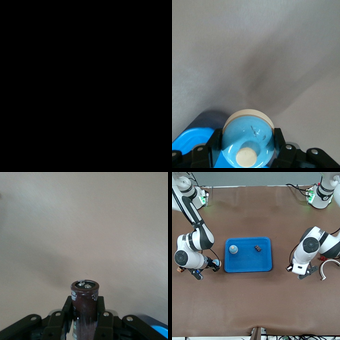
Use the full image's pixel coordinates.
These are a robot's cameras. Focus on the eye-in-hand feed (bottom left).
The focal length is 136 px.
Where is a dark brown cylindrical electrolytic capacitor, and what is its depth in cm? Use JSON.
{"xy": [84, 306], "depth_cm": 12.9}
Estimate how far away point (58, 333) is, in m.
0.086
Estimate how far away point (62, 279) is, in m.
0.258
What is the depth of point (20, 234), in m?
0.247
